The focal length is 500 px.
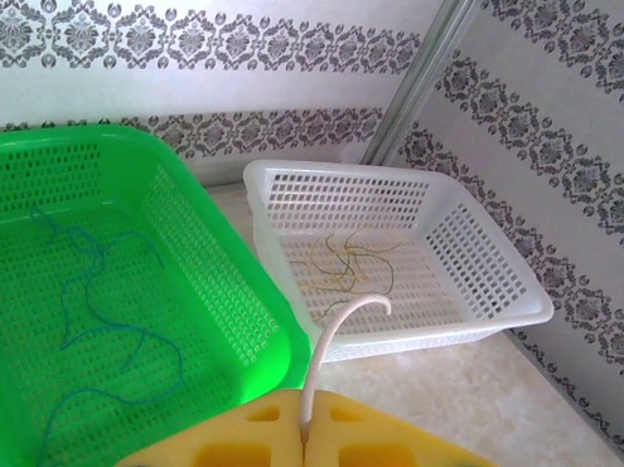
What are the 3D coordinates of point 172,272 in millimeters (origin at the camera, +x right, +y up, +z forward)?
(-158, -44, 556)

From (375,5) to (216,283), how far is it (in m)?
0.427

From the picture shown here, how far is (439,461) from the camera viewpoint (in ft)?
0.218

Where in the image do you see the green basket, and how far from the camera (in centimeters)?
[246, 320], 49.0 centimeters

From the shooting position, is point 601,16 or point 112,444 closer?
point 112,444

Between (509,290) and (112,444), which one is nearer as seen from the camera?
(112,444)

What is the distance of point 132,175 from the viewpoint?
58.0 cm

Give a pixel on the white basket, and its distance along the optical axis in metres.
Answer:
(485,307), 0.666 metres

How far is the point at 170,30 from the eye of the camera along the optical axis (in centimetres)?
52.6

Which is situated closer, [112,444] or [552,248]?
[112,444]

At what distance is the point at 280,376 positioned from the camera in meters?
0.428

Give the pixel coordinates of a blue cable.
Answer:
[112, 324]

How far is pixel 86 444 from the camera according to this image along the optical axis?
404 millimetres

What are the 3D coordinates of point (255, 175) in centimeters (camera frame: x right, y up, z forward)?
(-6.6, 6.8, 57.9)

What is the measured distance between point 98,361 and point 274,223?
280mm

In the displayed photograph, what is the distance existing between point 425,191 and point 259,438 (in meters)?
0.693

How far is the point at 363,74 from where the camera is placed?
0.750m

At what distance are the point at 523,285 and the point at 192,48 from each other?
0.494 metres

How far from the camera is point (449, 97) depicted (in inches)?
31.01

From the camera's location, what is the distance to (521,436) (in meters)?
0.579
